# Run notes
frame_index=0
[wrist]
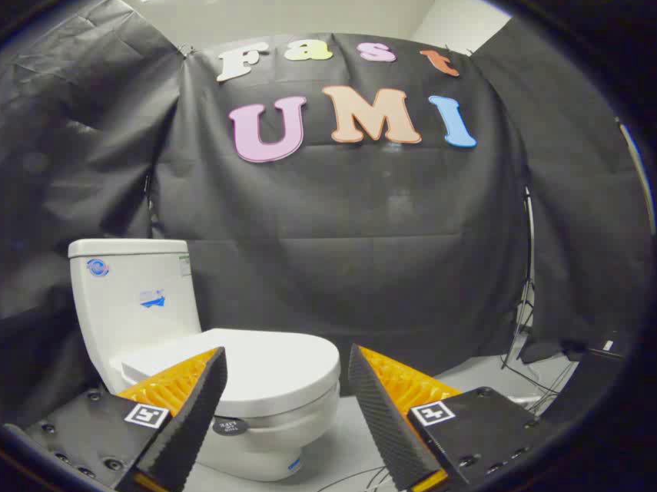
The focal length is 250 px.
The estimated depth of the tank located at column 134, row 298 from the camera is 17.5 inches.
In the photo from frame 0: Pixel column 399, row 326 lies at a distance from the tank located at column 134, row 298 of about 32.9 inches.
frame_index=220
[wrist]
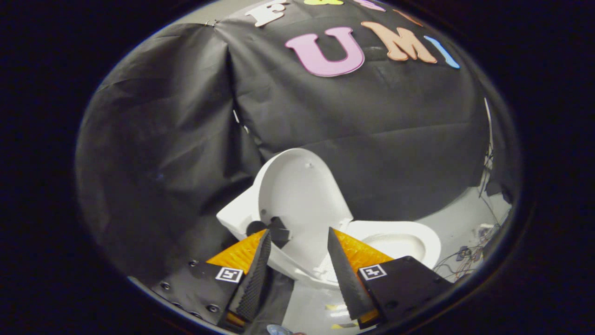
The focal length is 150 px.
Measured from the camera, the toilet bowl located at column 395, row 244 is 17.0 inches away.
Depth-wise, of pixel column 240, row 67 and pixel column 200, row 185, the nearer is pixel column 200, row 185.
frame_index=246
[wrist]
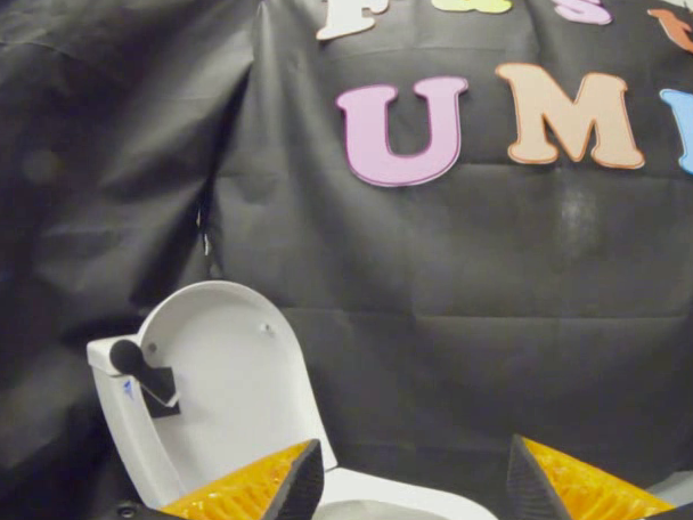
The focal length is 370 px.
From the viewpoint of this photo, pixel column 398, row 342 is 31.6 inches away.
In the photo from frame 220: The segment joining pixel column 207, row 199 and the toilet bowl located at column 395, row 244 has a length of 26.7 inches.
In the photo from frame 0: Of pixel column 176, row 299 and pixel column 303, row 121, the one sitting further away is pixel column 303, row 121.
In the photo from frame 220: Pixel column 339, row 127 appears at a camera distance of 24.4 inches.
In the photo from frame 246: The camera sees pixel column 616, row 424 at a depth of 24.8 inches.
